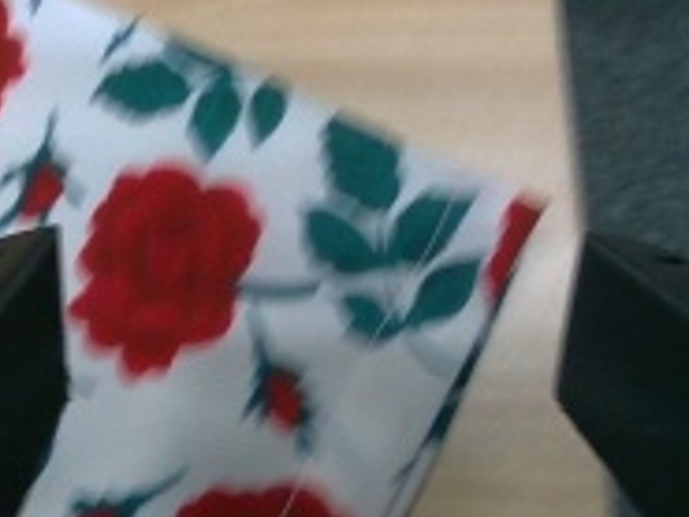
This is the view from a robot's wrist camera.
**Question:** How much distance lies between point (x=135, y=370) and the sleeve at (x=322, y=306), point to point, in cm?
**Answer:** 3.5 centimetres

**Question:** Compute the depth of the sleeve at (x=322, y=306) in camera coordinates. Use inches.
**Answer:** 5.8 inches

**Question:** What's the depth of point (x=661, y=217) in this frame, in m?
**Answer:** 0.919 metres

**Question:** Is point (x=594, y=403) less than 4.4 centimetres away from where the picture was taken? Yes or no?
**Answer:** no

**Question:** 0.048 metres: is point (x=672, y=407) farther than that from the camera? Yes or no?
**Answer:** yes

